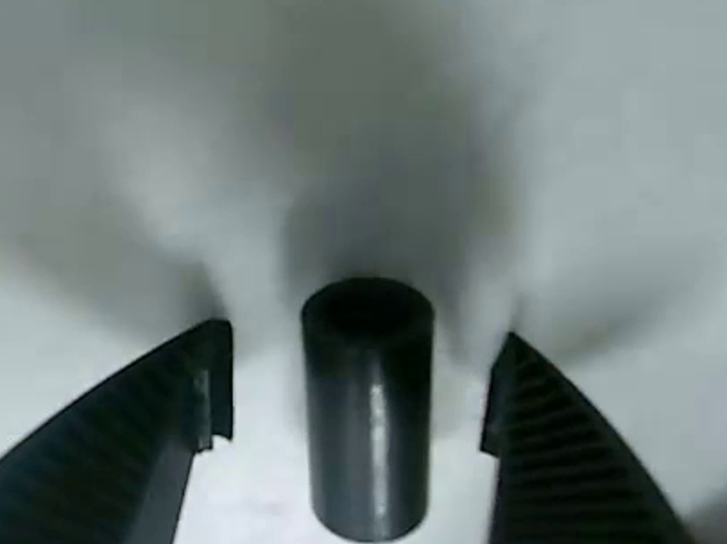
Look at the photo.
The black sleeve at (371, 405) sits 10.8 centimetres from the camera.
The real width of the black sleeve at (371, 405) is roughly 1.7 centimetres.
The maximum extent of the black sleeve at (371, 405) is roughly 3.9 centimetres.
